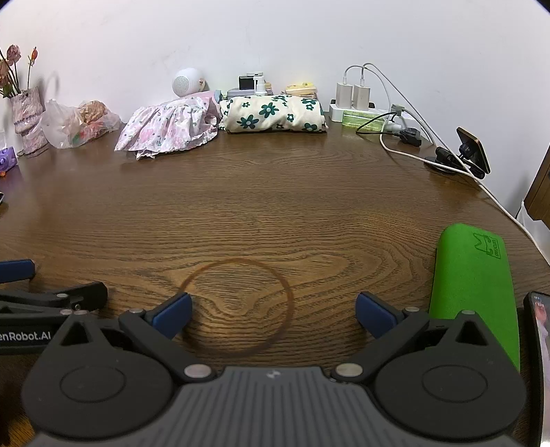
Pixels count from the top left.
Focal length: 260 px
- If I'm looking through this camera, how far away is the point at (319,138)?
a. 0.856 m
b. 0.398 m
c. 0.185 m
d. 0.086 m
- b.
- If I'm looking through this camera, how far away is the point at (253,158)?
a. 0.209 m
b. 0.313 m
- b.
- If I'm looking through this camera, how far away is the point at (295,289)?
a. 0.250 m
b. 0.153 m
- b.
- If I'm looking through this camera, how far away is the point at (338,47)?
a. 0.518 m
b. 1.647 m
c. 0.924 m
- a.
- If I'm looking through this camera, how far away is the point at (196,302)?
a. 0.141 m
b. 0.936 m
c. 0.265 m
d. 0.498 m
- a.
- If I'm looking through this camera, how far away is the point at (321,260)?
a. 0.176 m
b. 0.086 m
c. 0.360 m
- a.
